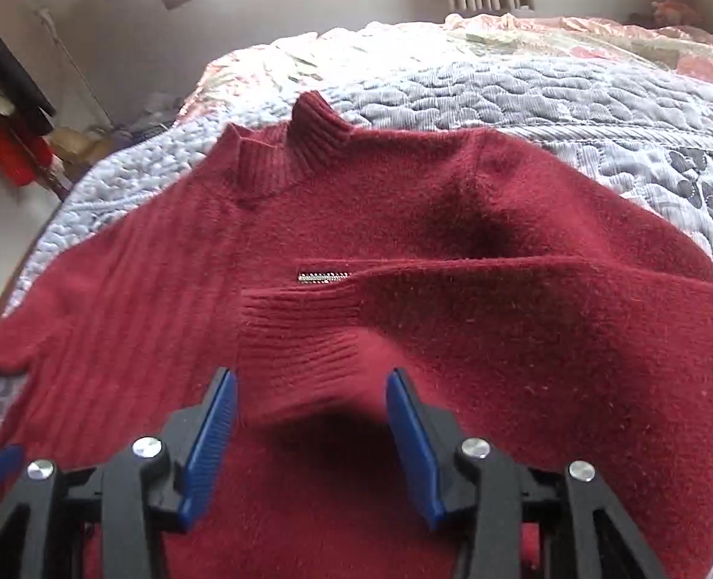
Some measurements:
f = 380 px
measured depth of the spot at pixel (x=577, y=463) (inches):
2.8
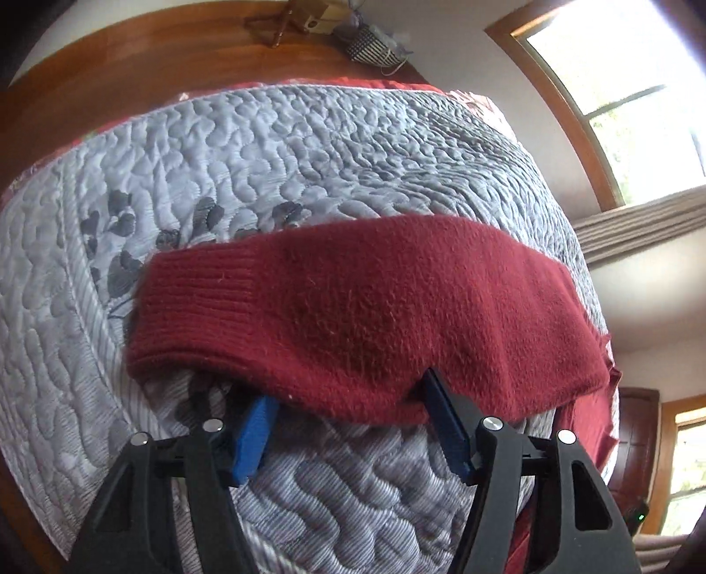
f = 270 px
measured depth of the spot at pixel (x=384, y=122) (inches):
11.1
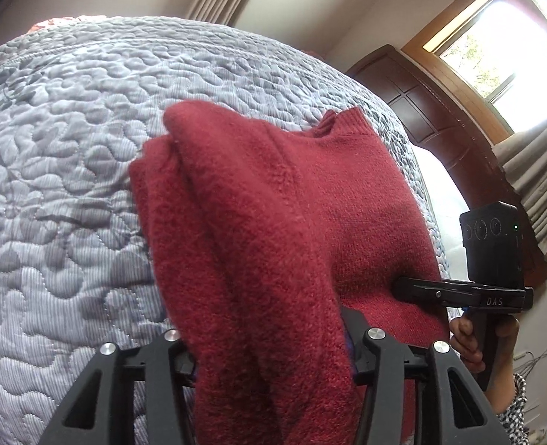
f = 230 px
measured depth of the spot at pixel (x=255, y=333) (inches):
2.5
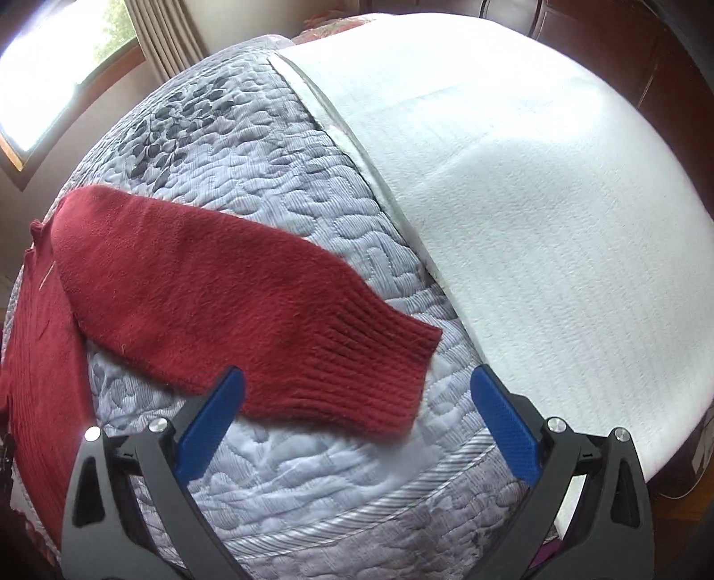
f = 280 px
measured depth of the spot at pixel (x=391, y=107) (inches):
7.5
